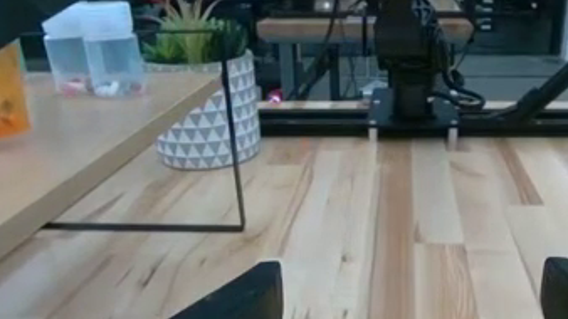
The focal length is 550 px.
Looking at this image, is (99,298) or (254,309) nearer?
(254,309)

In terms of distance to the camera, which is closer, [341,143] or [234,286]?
[234,286]

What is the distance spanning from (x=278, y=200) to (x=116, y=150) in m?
0.288

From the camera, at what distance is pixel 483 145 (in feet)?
2.231

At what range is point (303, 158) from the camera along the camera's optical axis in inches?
26.76

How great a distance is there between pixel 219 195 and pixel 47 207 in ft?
1.146

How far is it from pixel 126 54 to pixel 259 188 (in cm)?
24.7

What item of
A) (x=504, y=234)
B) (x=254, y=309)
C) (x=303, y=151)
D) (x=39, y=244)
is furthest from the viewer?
(x=303, y=151)

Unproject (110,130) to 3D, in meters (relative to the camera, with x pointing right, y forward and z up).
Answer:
(-0.096, 0.325, 0.016)

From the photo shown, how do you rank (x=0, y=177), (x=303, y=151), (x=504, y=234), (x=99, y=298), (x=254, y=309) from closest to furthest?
1. (x=254, y=309)
2. (x=0, y=177)
3. (x=99, y=298)
4. (x=504, y=234)
5. (x=303, y=151)

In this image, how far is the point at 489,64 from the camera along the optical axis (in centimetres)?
353.5

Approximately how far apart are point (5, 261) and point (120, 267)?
105 millimetres

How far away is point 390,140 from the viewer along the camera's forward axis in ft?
2.375

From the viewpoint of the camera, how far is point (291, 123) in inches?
30.09

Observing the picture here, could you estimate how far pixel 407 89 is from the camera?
71.9 cm

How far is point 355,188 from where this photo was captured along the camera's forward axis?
0.584 metres

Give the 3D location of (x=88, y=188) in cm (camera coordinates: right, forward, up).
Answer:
(-9.1, 27.2, -1.5)

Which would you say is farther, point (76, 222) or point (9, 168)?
point (76, 222)

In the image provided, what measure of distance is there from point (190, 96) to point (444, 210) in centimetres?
26.7

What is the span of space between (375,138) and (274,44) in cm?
156.7

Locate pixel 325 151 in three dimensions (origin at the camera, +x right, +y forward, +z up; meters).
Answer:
(0.055, 0.701, 0.009)

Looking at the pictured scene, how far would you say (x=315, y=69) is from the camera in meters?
2.390

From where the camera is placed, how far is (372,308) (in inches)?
15.07
